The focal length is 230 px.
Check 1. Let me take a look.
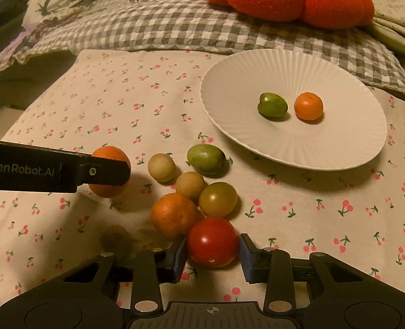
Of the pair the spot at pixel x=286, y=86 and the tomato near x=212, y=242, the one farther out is the spot at pixel x=286, y=86.
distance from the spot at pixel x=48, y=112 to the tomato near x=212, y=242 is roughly 37 centimetres
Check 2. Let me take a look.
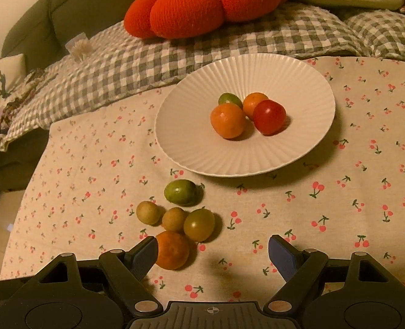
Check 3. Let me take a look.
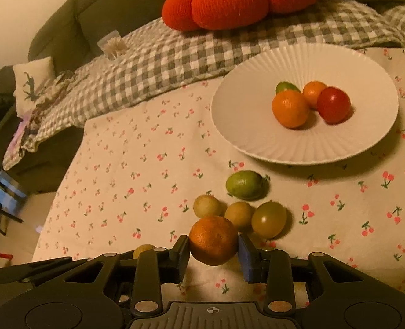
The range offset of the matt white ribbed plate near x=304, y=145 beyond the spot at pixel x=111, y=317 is 15 centimetres.
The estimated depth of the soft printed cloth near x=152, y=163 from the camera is 32 centimetres.
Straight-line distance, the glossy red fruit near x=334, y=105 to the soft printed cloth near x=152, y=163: 24 centimetres.
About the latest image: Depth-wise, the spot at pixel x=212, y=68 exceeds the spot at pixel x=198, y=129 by 6 centimetres.
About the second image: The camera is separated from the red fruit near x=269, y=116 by 23 centimetres.
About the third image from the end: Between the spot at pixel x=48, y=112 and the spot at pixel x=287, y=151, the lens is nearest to the spot at pixel x=287, y=151.
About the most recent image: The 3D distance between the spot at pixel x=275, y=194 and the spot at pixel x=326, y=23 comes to 31 centimetres.
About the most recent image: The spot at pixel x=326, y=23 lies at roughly 29 centimetres from the camera.
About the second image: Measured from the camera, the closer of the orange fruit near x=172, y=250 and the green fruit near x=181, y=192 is the orange fruit.
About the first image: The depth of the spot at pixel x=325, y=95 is 26 centimetres.
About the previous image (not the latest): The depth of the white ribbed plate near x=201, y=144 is 26 centimetres.
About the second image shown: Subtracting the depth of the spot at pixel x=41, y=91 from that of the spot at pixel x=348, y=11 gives -24 centimetres.
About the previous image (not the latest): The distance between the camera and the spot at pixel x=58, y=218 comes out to 31 centimetres.
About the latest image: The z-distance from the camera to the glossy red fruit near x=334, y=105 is 19 centimetres.
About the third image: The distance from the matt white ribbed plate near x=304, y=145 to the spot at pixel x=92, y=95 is 49 centimetres.
